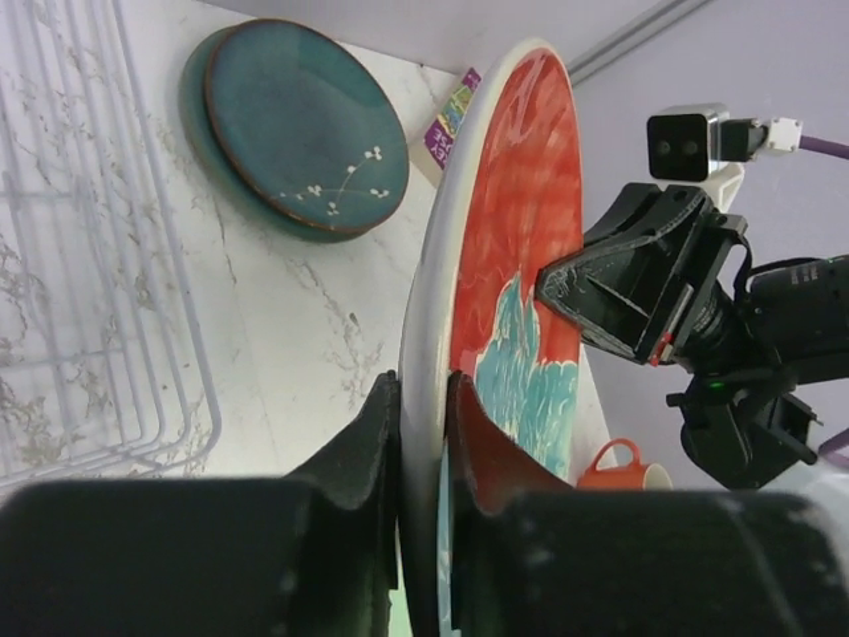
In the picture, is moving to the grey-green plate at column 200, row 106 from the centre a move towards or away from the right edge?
Away from.
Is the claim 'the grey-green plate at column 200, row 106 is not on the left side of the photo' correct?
No.
